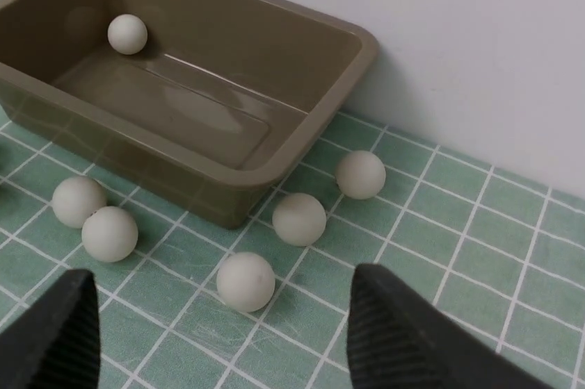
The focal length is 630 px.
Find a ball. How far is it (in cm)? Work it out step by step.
Position in the image: (360, 174)
Edges: (335, 175), (385, 175)
Size in pixels = 385 - 335 = 50 px
Real size: about 3.4 cm
Distance from the camera = focal length * real size / size in pixels = 630 * 3.4 / 50 = 42.8 cm
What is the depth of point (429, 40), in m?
0.46
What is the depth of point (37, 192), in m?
0.43
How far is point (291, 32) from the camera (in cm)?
47.9
